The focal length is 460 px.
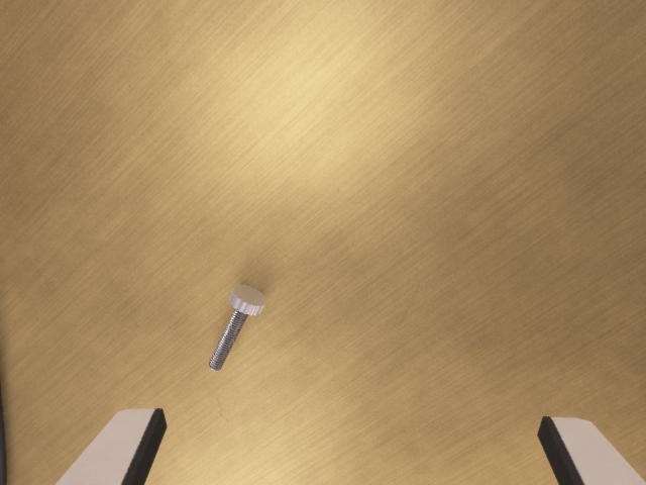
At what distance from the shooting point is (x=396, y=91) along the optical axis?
0.444 ft

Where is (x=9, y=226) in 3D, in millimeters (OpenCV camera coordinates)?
(-106, -5, 158)

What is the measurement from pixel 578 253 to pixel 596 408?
2.36 inches

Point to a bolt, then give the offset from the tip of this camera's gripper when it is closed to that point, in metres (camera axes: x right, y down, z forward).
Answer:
[243,306], offset (-0.031, -0.019, 0.046)

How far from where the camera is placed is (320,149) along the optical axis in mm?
142

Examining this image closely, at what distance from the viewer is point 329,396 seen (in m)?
0.170

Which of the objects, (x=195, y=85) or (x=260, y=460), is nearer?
(x=195, y=85)

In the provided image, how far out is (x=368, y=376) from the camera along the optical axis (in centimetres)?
16.6

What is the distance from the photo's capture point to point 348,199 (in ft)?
0.480

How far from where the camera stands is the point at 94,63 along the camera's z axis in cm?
13.9

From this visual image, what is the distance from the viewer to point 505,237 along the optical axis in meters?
0.147

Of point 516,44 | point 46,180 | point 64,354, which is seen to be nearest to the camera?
point 516,44

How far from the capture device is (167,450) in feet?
0.603

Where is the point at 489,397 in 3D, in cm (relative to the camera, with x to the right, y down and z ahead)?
(5.9, 5.5, 16.6)

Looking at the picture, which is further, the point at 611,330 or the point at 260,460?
the point at 260,460

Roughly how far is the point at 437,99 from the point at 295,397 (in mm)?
114

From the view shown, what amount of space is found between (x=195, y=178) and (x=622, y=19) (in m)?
0.130

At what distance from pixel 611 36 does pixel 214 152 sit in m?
0.117
